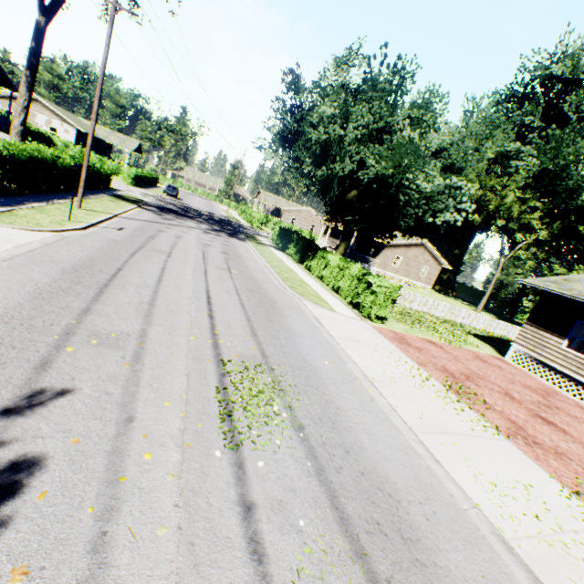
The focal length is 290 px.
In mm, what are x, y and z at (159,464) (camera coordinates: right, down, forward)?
(-1616, 2105, 3555)

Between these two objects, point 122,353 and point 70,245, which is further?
point 70,245

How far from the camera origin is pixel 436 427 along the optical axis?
6688 millimetres

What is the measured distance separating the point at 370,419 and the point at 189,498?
3989 millimetres

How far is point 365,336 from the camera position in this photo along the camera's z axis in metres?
11.4

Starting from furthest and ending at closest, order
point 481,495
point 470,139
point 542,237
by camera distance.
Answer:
point 470,139 > point 542,237 > point 481,495

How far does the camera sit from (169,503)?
125 inches

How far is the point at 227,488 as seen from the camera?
11.7 feet

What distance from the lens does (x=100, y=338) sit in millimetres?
5500

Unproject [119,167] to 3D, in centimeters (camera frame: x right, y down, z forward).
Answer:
(-2553, -1849, 4334)

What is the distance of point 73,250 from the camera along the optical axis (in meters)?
9.19

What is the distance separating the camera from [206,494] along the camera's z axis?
3.42 m

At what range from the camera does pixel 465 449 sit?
624 cm

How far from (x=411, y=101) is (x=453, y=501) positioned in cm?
2092

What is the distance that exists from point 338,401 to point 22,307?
648 cm

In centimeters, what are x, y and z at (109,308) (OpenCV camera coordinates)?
(-414, 38, 660)

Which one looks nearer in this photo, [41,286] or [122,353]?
[122,353]

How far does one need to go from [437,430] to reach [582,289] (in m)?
14.4

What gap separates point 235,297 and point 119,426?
6837mm

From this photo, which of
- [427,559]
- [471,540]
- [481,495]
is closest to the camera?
[427,559]

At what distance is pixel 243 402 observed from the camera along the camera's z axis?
5.15 meters

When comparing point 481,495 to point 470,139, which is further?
point 470,139

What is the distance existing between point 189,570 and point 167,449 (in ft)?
4.56
